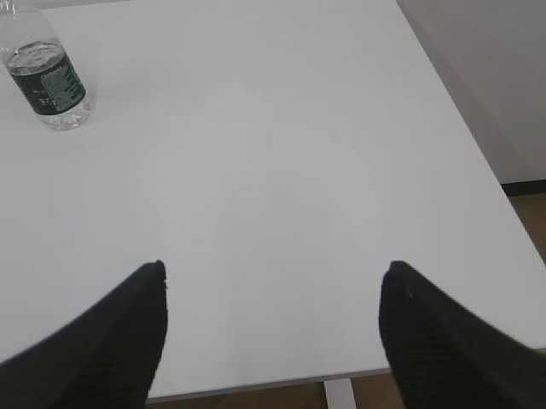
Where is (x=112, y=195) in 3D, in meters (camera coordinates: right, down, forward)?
(-0.163, 0.007, 0.420)

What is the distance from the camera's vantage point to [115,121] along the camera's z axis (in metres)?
0.483

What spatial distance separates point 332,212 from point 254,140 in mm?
124

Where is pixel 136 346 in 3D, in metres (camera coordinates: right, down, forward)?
(-0.031, 0.035, 0.094)

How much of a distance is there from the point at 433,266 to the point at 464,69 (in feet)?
2.080

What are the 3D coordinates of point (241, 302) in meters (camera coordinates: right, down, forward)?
(-0.028, 0.096, 0.351)

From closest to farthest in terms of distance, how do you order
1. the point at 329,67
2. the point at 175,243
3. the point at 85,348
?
1. the point at 85,348
2. the point at 175,243
3. the point at 329,67

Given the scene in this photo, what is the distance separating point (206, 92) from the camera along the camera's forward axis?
51.0 centimetres

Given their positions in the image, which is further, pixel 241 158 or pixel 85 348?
pixel 241 158

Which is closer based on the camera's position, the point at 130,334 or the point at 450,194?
the point at 130,334

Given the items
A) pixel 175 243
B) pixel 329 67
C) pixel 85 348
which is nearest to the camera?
pixel 85 348

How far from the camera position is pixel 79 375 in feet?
0.235

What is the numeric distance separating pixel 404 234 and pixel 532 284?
11.0 cm

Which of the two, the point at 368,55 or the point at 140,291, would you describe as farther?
the point at 368,55

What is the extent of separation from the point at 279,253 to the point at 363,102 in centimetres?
22.1

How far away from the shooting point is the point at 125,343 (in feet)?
0.291

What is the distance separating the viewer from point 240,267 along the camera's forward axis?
1.215 ft

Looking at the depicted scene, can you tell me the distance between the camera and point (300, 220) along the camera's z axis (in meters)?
0.399

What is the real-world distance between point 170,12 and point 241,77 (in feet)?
0.602

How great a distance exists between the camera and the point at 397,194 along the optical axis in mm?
414

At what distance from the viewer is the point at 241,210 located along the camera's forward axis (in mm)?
406

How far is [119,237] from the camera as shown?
391 millimetres

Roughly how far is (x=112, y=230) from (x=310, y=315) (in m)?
0.200
